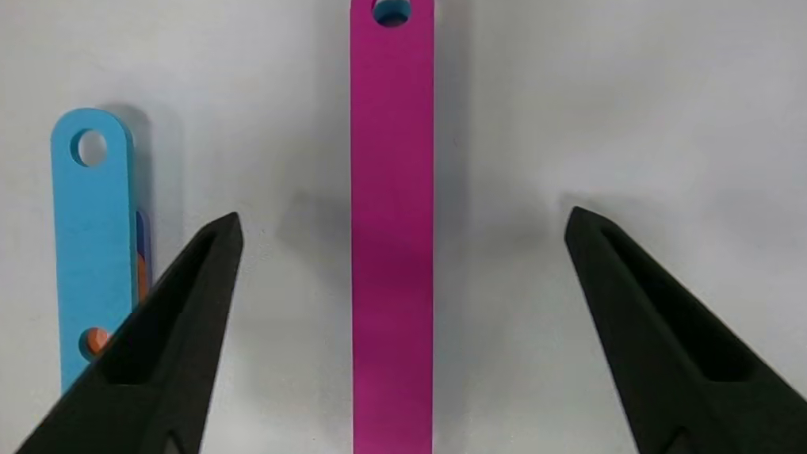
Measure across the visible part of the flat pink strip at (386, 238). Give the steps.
Actual span ~ 1.9 cm
Edge pixels: (351, 238), (433, 238)
Span in pixels = 433 - 351 = 82 px
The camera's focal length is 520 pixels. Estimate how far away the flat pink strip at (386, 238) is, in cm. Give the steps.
Distance = focal length * actual span / span in pixels = 520 * 1.9 / 82 = 12.0 cm
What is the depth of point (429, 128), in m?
0.121
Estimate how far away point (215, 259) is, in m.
0.107
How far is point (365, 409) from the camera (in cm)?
12.7
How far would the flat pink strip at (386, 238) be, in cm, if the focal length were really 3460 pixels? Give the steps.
Distance = focal length * actual span / span in pixels = 3460 * 1.9 / 82 = 80.2 cm
